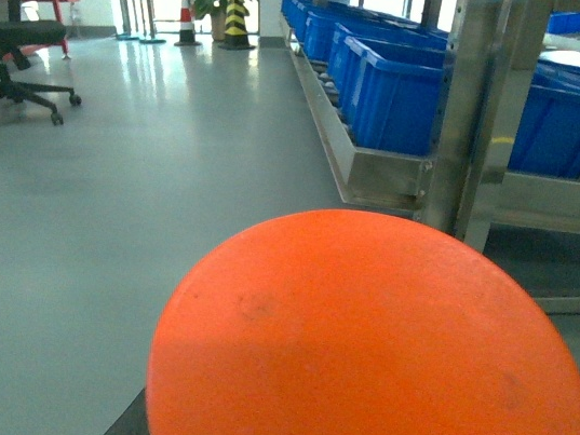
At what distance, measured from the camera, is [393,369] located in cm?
6.8

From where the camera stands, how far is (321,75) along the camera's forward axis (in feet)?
4.64

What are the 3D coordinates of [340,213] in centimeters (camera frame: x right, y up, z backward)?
(1.1, 0.1, -9.6)

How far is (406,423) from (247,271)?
1.48 inches

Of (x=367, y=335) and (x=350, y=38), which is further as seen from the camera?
(x=350, y=38)

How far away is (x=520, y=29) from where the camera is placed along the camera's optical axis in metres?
0.59

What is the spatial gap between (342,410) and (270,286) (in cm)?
2.5

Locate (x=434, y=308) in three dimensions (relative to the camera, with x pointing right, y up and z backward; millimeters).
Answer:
(25, -16, -76)

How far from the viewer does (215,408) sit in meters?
0.07

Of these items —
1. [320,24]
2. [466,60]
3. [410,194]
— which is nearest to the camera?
[466,60]

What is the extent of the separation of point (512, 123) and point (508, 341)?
2.216 feet

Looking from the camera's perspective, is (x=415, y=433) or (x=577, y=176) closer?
(x=415, y=433)

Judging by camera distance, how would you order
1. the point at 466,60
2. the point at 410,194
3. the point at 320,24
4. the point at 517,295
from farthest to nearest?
the point at 320,24
the point at 410,194
the point at 466,60
the point at 517,295

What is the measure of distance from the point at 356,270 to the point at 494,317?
25mm

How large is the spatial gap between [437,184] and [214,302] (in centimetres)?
73.7

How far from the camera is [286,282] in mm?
79

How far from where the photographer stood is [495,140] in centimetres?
67.1

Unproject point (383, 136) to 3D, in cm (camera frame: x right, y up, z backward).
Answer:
(17.6, 15.3, -83.0)

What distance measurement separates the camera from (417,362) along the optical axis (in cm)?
6.9

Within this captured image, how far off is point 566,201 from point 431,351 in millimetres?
948

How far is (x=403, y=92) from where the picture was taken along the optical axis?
30.68 inches

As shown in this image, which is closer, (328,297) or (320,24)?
(328,297)

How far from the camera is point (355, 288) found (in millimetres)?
78
